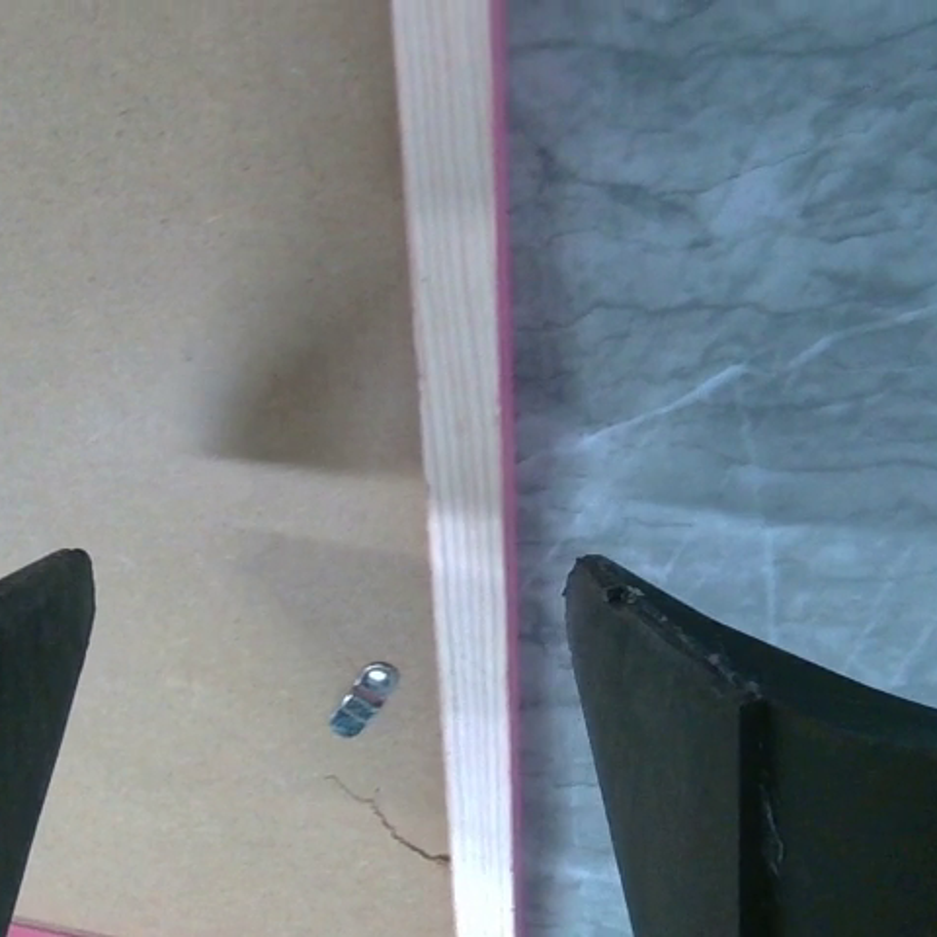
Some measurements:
the small metal clip at (377, 682) distance (gripper tips): 2.1 in.
the thin crack at (371, 801) from gripper fingertips: 3.4 in.
